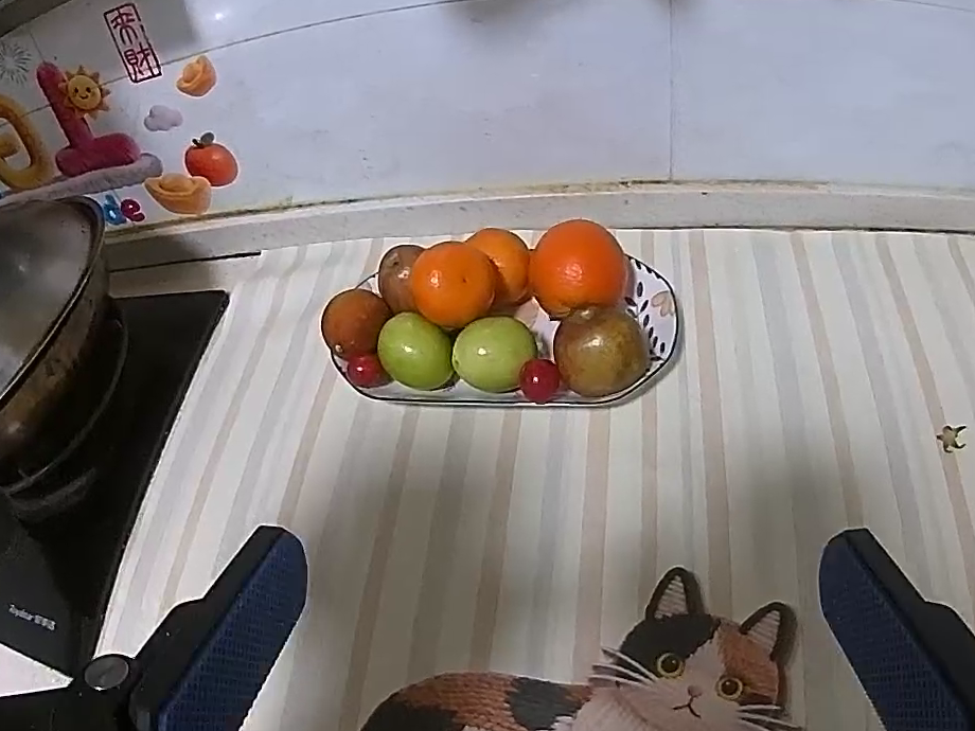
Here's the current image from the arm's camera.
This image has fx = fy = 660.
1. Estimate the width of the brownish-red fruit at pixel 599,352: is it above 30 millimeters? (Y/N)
Y
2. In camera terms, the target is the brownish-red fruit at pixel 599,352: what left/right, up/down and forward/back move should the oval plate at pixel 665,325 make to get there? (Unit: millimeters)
Left by 54 millimeters, down by 20 millimeters, back by 62 millimeters
